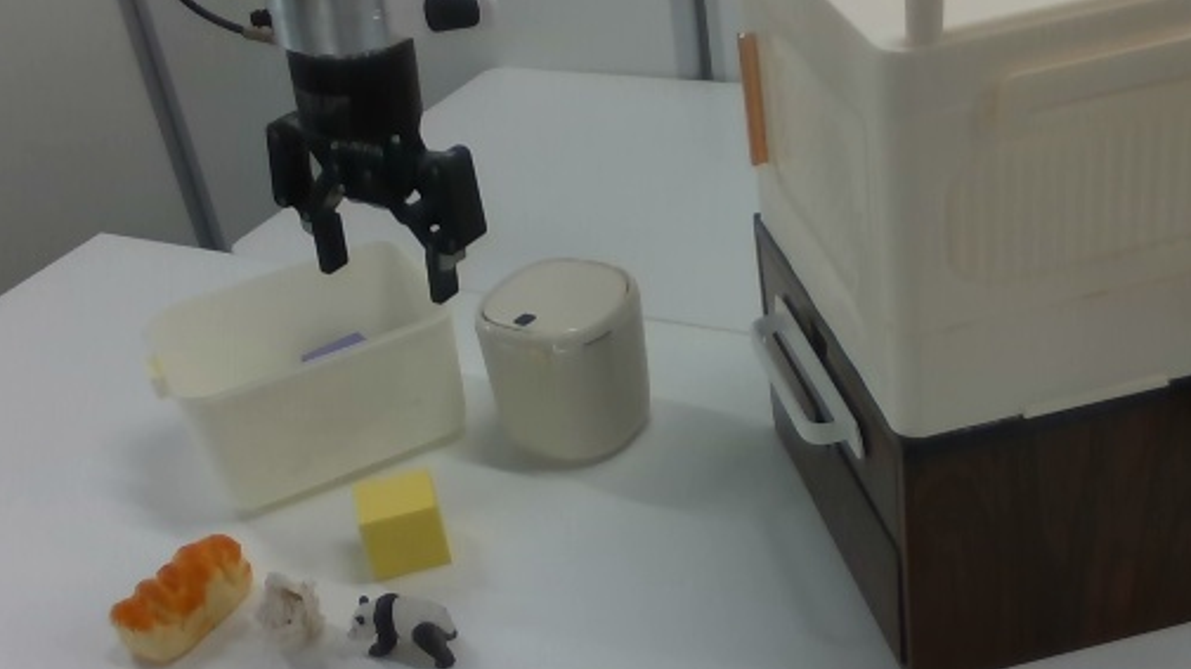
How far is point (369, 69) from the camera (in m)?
0.83
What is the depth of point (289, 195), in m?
0.93
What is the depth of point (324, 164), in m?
0.89
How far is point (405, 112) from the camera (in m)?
0.85
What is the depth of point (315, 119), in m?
0.85
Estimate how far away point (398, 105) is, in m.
0.85
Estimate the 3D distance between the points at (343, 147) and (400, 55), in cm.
7.6
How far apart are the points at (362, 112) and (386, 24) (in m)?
0.05
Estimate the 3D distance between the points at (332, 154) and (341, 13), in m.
0.12
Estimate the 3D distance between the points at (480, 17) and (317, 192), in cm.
16.2
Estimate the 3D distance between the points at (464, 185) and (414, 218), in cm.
3.8
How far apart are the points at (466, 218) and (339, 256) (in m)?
0.12
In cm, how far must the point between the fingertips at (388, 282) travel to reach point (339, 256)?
4.4
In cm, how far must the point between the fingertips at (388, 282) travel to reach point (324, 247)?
4.8
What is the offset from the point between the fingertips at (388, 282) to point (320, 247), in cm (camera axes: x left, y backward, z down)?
4.5, 0.0, -2.3
